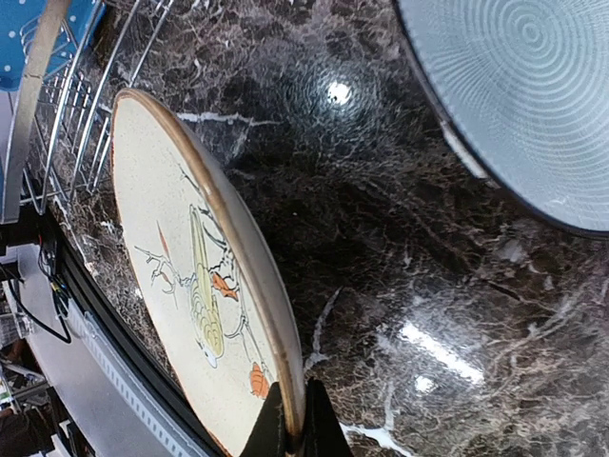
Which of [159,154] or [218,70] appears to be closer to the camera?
[159,154]

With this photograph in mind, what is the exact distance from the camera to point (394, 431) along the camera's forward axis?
0.533ft

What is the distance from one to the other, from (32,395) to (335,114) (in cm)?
360.9

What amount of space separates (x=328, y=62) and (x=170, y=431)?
14.24 inches

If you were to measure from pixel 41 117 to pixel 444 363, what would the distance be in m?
0.601

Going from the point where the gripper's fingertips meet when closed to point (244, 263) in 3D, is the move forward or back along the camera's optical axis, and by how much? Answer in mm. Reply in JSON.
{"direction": "back", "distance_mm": 30}

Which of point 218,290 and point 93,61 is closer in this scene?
point 218,290

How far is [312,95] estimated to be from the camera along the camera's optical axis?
0.164m

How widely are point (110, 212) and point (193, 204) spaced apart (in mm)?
227

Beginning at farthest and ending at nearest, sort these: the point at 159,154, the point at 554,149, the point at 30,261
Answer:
the point at 30,261
the point at 159,154
the point at 554,149

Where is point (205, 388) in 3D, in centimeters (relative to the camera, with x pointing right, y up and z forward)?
(-5.3, -9.4, 17.2)

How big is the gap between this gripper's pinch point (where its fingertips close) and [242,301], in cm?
3.5

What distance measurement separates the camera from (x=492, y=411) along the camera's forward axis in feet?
0.434

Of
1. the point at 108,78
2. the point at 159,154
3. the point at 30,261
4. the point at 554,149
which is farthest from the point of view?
the point at 30,261

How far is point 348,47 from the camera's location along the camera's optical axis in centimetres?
15.0

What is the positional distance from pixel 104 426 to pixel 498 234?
1.942 ft

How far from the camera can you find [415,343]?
0.152 metres

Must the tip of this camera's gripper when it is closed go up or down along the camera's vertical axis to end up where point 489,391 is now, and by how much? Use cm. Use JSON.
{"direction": "down", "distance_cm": 3.2}

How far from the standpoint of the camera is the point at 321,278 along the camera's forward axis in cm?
17.5

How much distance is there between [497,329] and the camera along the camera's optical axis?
0.130 meters

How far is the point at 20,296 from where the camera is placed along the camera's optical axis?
1.994ft

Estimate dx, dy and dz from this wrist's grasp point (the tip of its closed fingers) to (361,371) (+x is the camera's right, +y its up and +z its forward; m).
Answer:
(0.036, -0.028, 0.076)

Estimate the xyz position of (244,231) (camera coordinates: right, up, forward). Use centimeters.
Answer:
(-1.1, -0.1, 6.6)

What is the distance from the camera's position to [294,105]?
170mm

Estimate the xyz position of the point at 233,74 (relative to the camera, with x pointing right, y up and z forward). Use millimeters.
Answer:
(-39, 97, 188)

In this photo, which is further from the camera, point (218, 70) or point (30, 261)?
point (30, 261)
